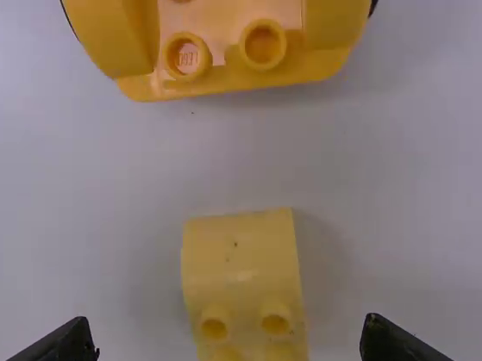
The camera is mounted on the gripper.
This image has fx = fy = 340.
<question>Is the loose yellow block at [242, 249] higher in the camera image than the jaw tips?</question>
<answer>Yes.</answer>
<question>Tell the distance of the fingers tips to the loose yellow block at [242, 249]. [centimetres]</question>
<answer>2.8 cm.</answer>
